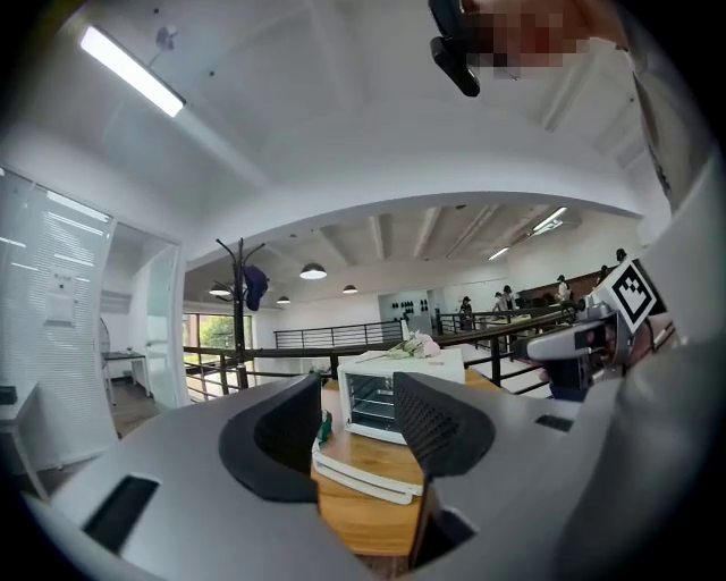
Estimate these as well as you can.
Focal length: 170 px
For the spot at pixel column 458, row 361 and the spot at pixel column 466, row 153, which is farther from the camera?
the spot at pixel column 466, row 153
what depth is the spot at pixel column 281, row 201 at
158.1 cm
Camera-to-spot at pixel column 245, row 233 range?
159.4 cm
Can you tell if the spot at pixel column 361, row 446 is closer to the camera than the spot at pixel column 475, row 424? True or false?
false
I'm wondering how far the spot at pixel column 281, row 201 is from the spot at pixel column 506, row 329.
236.7 cm
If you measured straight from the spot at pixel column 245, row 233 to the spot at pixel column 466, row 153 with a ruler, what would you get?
245.1 cm
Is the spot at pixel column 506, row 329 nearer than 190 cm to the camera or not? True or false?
true
